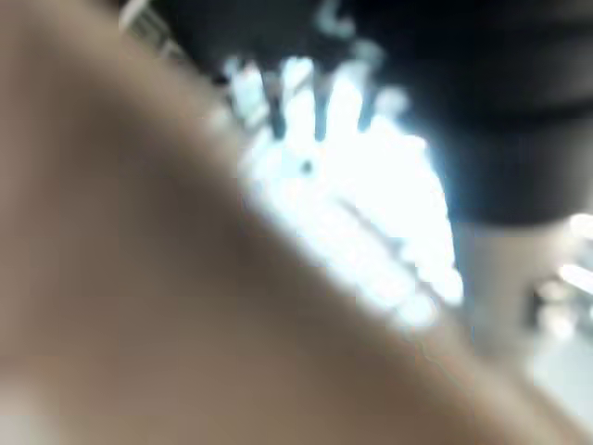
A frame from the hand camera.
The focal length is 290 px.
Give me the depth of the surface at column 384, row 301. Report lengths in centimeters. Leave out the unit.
7.9
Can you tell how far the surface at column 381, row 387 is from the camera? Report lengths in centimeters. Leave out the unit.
7.4
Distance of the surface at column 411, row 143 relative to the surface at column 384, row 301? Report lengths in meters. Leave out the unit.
0.093
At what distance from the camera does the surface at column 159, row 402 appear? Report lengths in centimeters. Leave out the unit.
7.0
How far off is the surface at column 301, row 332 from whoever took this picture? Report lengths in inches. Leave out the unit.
2.9
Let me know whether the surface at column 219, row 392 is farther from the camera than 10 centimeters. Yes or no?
No.
